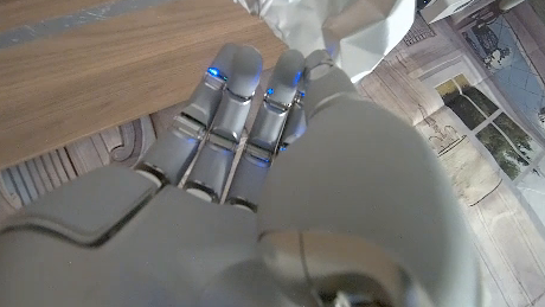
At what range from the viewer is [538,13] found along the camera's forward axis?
82.0 cm

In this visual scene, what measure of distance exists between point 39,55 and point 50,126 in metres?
0.15

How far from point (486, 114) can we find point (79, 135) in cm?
88.4

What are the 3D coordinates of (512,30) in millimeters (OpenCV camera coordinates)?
(698, -334, 801)

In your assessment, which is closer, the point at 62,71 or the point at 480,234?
the point at 62,71

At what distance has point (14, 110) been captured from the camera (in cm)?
30.0

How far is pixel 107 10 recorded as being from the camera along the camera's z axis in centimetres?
24.5

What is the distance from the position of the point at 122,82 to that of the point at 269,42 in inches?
9.96

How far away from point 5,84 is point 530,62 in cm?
117.1

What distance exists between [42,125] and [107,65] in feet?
0.46

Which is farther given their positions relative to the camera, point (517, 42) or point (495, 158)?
point (517, 42)

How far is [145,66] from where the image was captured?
0.35 meters

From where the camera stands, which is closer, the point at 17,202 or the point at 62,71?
the point at 62,71

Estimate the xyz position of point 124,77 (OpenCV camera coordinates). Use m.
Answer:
(-0.206, -0.098, 0.353)

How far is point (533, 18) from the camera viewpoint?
813 millimetres

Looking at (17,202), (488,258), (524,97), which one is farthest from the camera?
(524,97)

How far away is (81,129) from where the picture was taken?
41.4 cm

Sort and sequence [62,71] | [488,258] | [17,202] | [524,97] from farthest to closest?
[524,97] → [488,258] → [17,202] → [62,71]

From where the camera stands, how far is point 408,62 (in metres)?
0.67

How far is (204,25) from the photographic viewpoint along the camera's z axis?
0.34m

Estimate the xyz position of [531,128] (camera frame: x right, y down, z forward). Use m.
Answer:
(0.685, -0.063, 0.741)

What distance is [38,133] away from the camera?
36.2cm

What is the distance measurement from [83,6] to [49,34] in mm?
44
